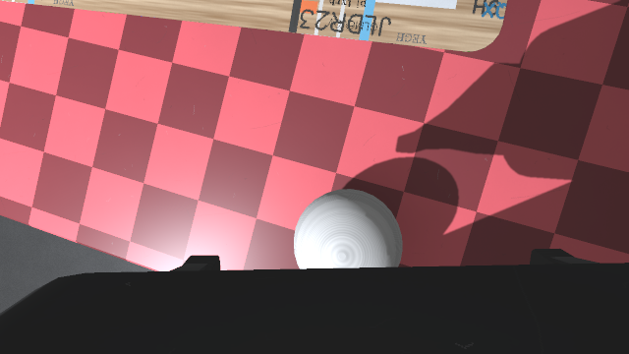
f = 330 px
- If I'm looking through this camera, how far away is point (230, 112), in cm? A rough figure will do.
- About 21 centimeters from the camera.
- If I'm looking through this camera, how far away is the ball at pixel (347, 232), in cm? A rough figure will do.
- About 15 centimeters from the camera.
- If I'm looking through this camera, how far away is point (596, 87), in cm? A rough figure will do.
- About 18 centimeters from the camera.
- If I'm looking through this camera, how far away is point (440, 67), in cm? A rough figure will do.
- About 19 centimeters from the camera.
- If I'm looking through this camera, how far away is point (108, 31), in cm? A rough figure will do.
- About 23 centimeters from the camera.
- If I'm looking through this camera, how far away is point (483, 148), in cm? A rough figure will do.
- About 19 centimeters from the camera.
